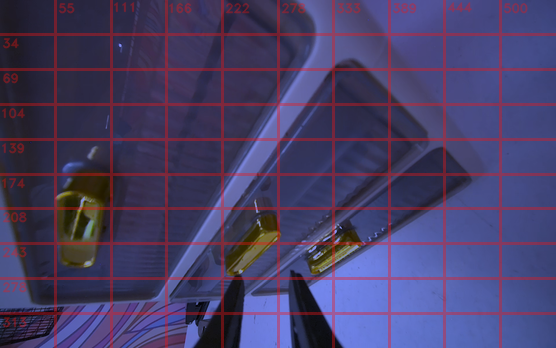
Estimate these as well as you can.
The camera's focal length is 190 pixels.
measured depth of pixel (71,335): 44.0cm
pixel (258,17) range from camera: 5.0cm
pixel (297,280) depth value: 8.4cm
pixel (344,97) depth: 6.5cm
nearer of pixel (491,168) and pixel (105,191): Pixel (105,191)
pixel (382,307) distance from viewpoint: 16.9cm
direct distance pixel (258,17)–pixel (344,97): 3.5cm
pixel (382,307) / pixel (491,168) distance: 12.9cm
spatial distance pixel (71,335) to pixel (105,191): 63.3cm
